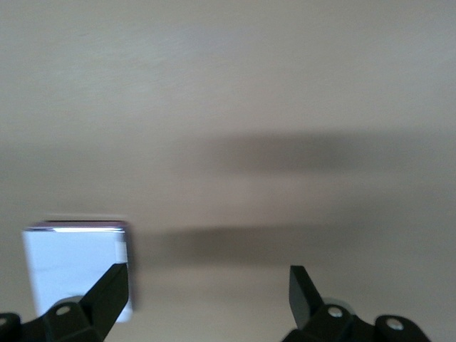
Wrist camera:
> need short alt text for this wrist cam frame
Gripper fingers above a pale surface
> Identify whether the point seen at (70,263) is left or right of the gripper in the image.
Left
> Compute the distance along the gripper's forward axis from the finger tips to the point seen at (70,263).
About 5.4 centimetres
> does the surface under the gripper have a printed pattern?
No, it looks plain, with just some soft blurry shadows across it.
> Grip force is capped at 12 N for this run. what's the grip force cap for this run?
12 N
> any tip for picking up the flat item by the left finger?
grip gently by its edges
